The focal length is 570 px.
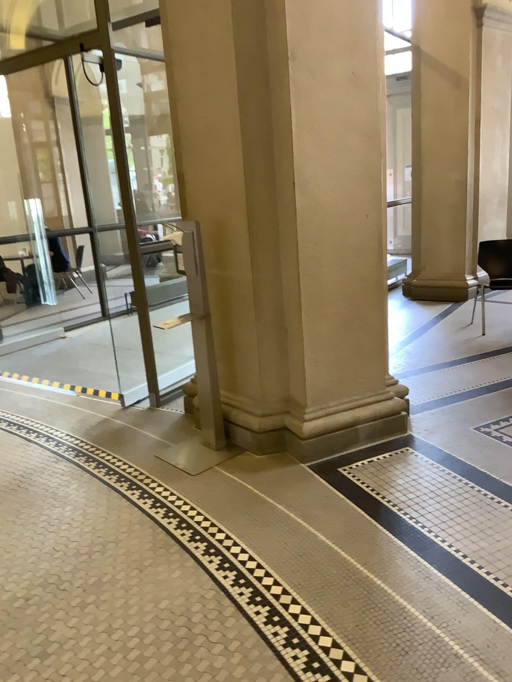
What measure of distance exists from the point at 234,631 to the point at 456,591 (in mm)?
821

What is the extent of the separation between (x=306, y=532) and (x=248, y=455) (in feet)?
2.74

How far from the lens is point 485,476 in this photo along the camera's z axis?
9.33 feet

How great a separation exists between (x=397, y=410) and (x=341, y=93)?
1.80 meters

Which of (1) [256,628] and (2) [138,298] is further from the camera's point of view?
(2) [138,298]

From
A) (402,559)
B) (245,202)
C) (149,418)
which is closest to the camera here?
(402,559)

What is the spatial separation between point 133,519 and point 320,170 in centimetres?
195

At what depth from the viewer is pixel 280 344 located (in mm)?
3199

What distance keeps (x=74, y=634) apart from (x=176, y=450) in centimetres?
146

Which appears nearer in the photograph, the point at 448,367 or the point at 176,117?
the point at 176,117

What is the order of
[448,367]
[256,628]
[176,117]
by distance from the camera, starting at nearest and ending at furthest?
[256,628]
[176,117]
[448,367]

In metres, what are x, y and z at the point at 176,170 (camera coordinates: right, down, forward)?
(-0.48, -1.00, 3.39)

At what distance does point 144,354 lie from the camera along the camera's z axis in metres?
4.05

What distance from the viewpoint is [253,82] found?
289 centimetres

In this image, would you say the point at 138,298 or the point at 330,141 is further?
the point at 138,298

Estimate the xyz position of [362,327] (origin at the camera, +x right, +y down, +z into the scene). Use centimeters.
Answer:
(61, -7, 331)

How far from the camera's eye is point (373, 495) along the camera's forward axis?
2762 mm

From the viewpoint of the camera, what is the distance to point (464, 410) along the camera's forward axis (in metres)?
3.68

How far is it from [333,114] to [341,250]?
689 mm

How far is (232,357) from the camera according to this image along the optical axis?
3.42m

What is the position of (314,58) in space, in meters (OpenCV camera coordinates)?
(0.28, -1.36, 2.76)

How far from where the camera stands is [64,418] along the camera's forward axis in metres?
4.03

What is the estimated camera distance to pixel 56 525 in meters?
2.71
